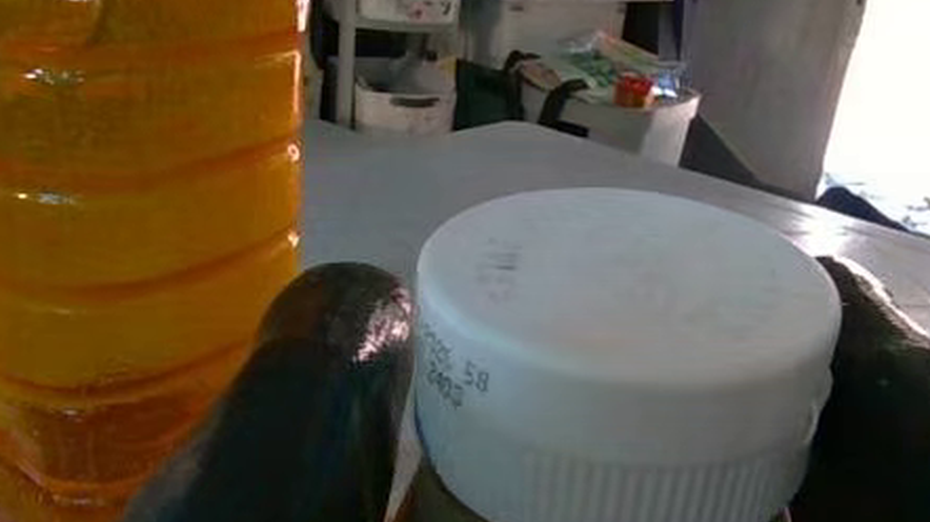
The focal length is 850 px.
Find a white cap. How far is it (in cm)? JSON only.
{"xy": [623, 346], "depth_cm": 6.4}
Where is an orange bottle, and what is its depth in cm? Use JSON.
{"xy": [76, 7], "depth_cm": 10.8}
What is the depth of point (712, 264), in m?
0.080
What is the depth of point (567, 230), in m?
0.086
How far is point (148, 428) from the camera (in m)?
0.133
